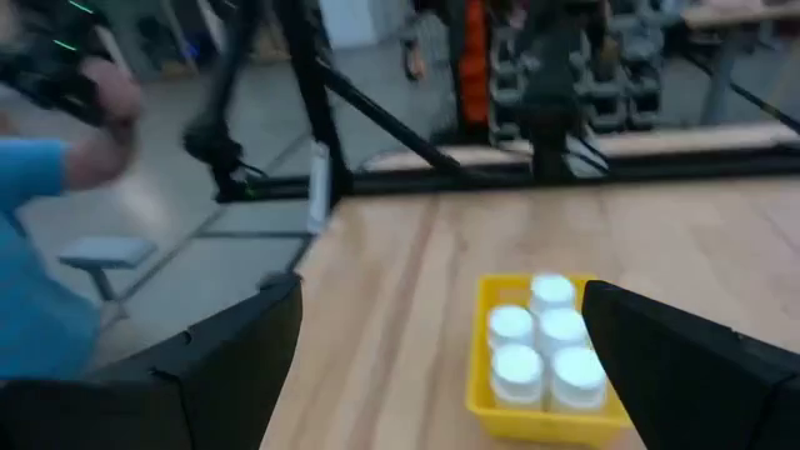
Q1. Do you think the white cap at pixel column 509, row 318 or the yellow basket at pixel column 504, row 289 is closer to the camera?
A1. the white cap

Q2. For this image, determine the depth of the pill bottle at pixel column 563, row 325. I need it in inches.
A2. around 13 in

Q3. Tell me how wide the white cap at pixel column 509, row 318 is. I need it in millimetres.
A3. around 35 mm

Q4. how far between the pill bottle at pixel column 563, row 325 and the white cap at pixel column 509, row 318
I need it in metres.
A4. around 0.04 m

